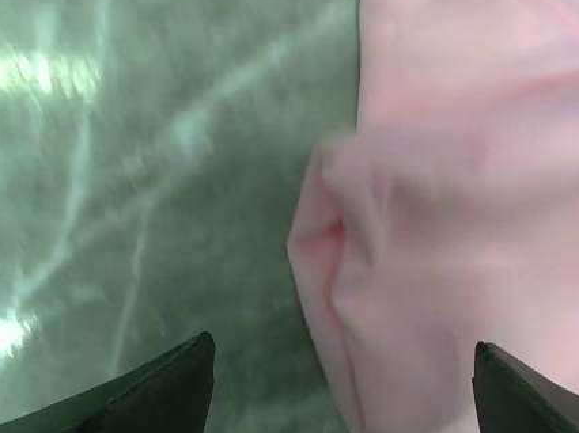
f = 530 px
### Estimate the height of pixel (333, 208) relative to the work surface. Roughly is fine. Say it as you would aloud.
Two centimetres.

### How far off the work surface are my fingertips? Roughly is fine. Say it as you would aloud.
Four centimetres.

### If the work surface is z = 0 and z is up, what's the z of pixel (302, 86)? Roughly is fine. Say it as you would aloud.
Zero centimetres.

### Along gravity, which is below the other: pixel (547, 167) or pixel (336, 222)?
Pixel (336, 222).

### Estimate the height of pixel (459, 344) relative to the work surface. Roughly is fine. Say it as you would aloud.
Three centimetres.

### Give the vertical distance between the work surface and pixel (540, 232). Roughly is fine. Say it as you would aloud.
Four centimetres.

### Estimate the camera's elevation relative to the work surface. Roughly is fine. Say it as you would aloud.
Seventeen centimetres.

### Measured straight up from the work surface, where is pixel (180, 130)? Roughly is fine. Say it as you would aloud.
Zero centimetres.

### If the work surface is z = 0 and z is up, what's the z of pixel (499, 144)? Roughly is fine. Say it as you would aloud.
Four centimetres.

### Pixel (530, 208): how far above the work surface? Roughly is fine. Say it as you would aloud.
Four centimetres.

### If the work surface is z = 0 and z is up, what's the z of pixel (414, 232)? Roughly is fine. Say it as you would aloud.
Three centimetres.

